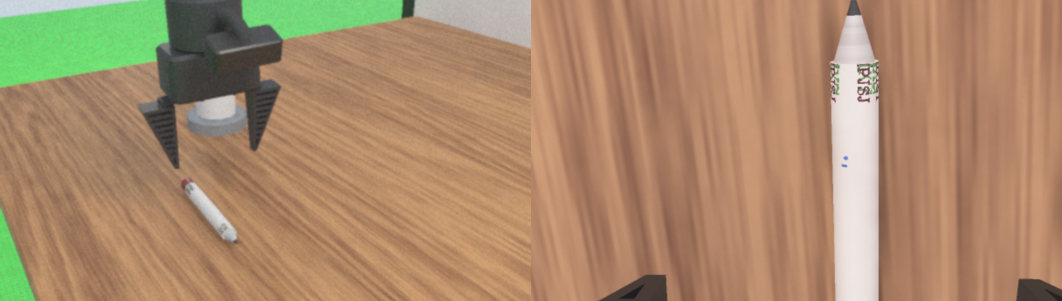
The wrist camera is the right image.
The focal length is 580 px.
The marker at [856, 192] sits 19 cm from the camera.
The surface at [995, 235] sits 21 cm from the camera.
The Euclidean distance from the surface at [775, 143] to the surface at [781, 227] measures 3 cm.
